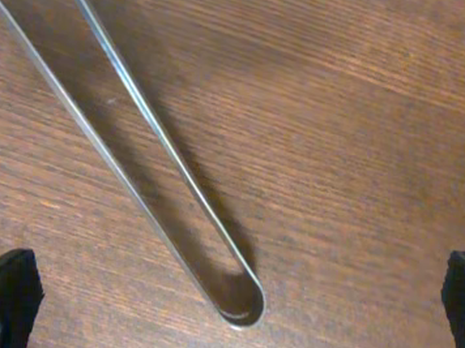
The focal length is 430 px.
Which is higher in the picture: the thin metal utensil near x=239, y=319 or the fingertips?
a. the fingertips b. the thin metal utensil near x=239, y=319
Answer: a
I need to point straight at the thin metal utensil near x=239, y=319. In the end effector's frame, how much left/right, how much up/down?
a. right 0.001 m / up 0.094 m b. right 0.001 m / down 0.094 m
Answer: b
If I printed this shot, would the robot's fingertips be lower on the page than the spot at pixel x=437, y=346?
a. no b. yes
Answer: a
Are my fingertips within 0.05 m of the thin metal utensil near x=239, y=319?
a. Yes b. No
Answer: b
